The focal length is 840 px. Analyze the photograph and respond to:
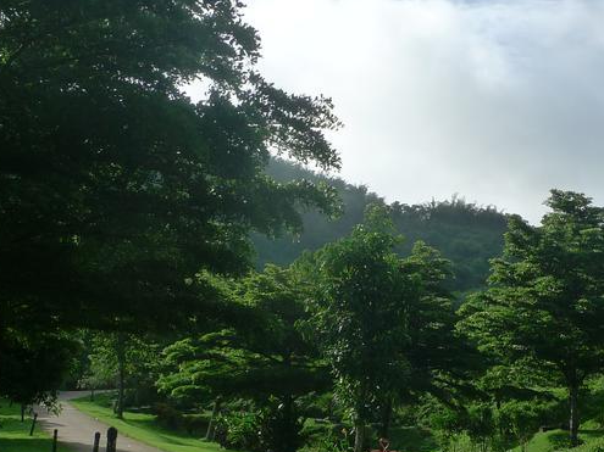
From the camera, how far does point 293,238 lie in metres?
15.1

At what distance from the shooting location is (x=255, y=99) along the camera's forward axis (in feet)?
44.3

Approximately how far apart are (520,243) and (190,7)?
82.1 ft

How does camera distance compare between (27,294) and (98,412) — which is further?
(98,412)

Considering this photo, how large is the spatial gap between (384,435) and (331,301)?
954cm

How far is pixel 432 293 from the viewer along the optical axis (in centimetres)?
3662

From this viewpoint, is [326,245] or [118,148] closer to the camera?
[118,148]

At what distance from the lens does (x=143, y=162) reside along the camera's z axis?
13.0 meters

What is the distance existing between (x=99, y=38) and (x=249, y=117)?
94.2 inches

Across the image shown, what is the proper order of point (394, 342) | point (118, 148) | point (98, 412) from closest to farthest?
point (118, 148) < point (394, 342) < point (98, 412)

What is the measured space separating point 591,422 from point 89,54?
30310mm

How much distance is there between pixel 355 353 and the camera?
2892 centimetres

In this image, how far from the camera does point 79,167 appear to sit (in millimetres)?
13213

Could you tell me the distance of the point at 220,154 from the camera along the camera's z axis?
12.8 meters

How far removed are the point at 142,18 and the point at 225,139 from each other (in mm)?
2166

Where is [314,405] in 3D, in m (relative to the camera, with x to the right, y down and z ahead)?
(0.58, 8.40, 39.18)

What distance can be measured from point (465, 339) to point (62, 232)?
24213 mm

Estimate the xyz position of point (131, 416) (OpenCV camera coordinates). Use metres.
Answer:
(-12.87, 14.61, 65.93)

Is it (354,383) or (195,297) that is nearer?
(195,297)

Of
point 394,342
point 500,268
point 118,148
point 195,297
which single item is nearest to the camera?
point 118,148

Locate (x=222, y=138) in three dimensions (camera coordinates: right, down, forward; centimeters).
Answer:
(-112, -127, 1278)

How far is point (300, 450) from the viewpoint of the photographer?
38.9 metres

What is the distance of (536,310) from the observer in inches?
1253
